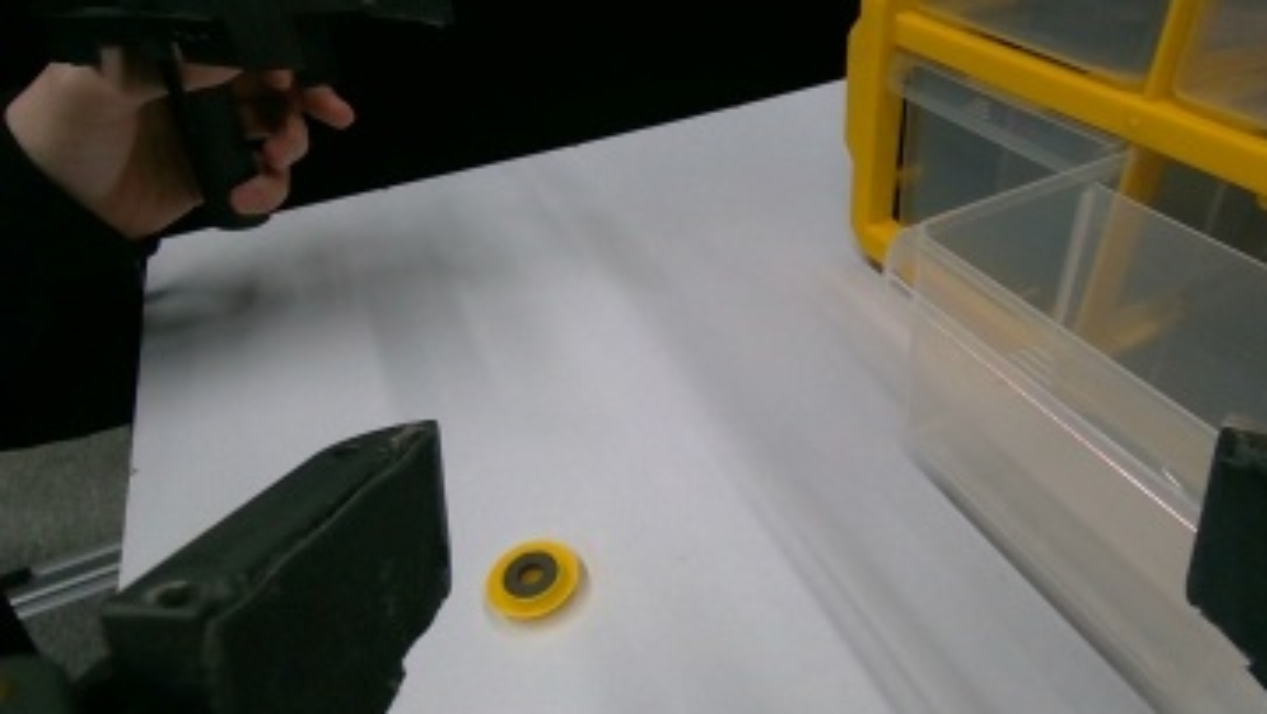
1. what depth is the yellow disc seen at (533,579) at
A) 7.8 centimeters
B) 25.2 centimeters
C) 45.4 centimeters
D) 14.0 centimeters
B)
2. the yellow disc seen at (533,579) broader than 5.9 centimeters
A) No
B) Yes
A)
